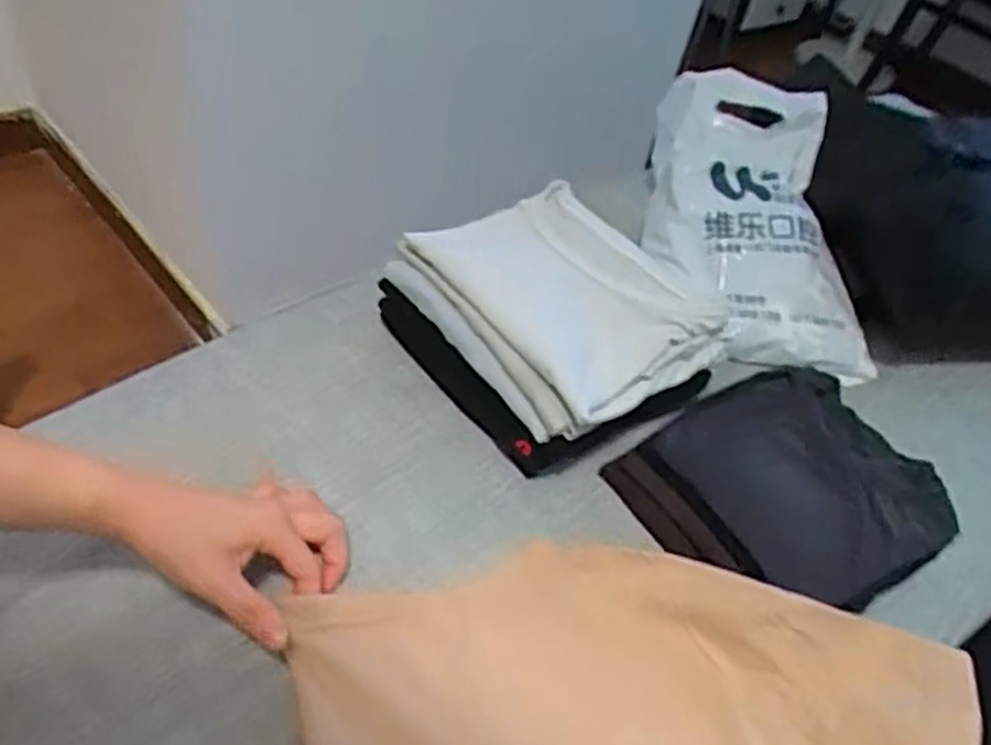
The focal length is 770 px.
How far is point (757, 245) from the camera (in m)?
0.733
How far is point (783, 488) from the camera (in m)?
0.546
